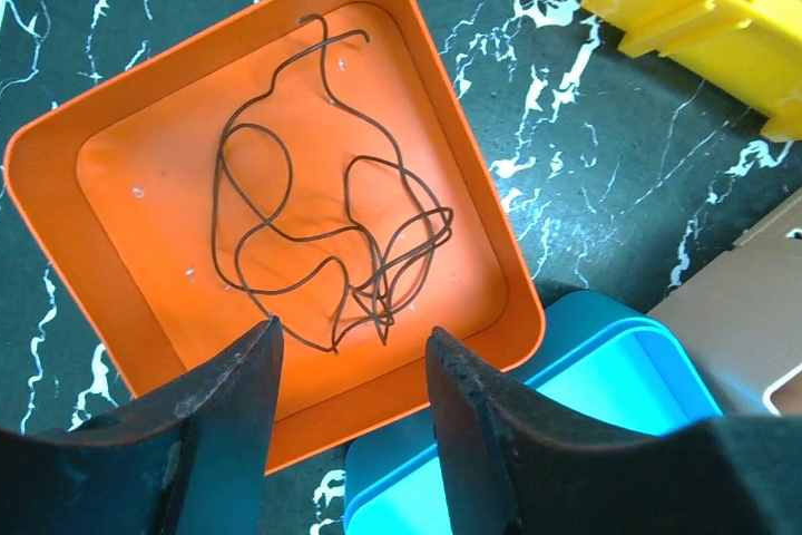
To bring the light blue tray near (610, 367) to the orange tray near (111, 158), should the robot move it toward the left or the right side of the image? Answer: left
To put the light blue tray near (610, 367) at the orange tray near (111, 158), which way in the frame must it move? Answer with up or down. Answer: up
